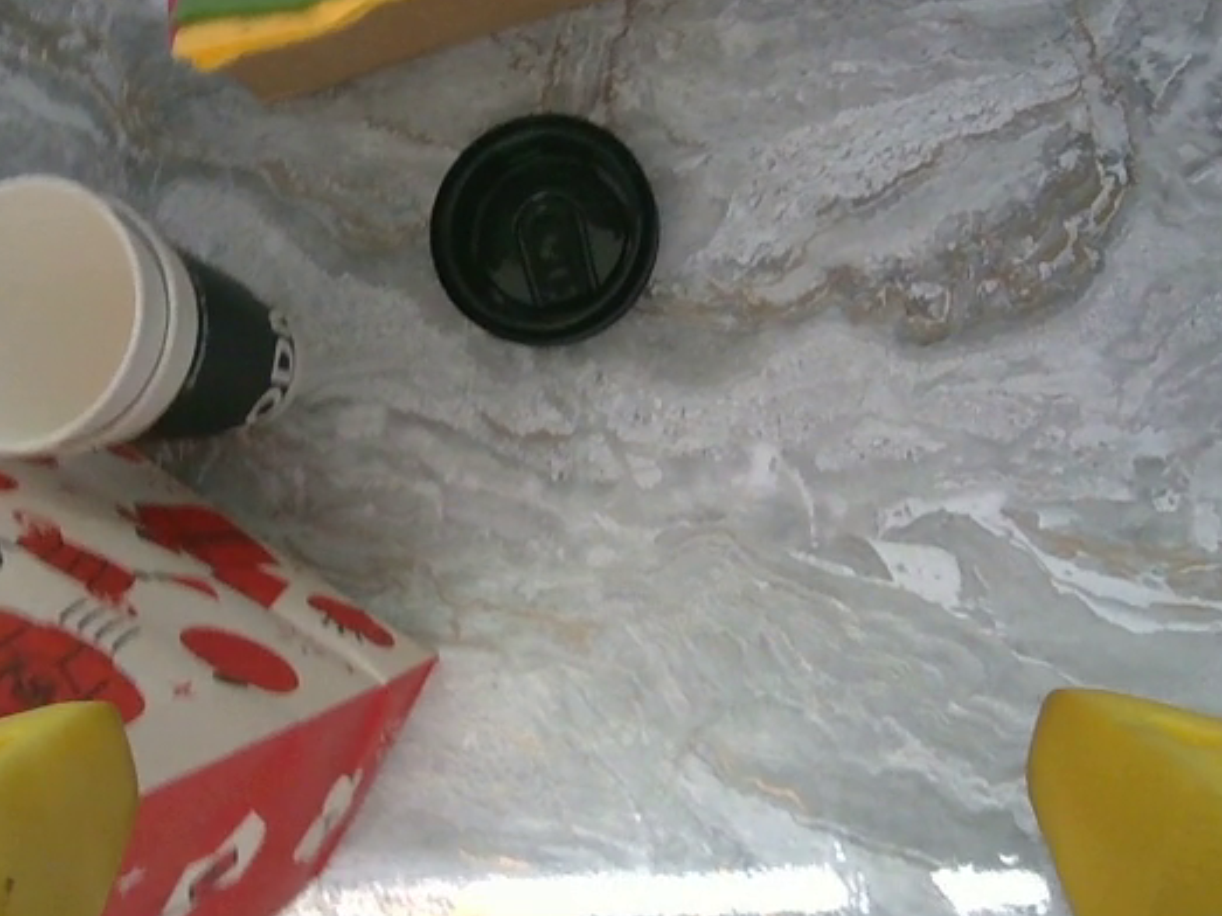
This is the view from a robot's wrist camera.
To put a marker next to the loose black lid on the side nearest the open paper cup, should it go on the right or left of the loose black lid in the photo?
left
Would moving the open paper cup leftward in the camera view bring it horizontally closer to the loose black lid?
no
